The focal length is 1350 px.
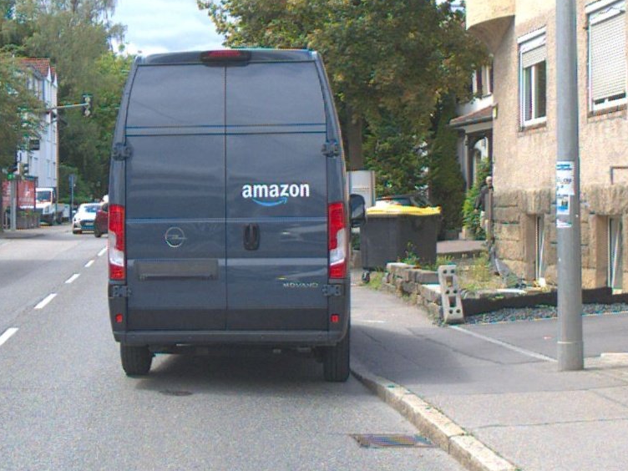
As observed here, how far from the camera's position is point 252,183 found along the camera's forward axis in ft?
35.8

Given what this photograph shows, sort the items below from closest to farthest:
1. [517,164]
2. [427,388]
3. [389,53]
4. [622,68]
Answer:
[427,388] < [622,68] < [517,164] < [389,53]

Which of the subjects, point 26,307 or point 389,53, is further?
point 389,53

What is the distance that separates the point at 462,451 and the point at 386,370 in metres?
3.89

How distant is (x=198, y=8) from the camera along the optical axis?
3049 centimetres

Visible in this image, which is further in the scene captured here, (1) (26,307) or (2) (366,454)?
(1) (26,307)

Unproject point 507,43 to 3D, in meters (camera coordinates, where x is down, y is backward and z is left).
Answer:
(-3.32, -24.76, -3.46)

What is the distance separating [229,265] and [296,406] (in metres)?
1.22

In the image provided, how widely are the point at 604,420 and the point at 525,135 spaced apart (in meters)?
15.1

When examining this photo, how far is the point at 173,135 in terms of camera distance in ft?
35.9

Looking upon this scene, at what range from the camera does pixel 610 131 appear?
64.8 ft

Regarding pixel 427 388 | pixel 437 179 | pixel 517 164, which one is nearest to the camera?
pixel 427 388

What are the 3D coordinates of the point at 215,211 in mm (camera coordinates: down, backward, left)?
(-185, -10907, 806)

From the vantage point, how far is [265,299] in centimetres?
1090

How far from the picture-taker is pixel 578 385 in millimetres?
10501

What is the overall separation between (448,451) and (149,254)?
10.8ft

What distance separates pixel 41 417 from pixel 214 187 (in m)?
2.41

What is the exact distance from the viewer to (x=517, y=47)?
24.2 meters

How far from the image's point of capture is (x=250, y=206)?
35.8 ft

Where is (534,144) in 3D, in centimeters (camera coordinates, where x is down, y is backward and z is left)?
(-148, -2333, -372)

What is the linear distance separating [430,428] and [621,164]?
421 inches

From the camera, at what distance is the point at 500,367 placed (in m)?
12.0

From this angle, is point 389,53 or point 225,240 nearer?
point 225,240
